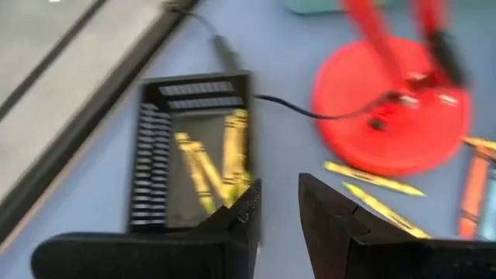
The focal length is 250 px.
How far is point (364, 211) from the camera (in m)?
0.071
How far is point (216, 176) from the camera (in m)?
0.254
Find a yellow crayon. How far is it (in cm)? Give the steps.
Position in the image: (339, 169)
Endpoints: (324, 164), (425, 194)
Apparent span = √((425 - 324)² + (194 - 164)²) = 105 px
True span ≈ 9.8 cm
Depth = focal length · true span / apparent span = 250 · 9.8 / 105 = 23.3 cm
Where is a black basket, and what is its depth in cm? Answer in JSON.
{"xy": [198, 97], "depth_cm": 26.0}
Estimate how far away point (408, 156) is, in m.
0.226
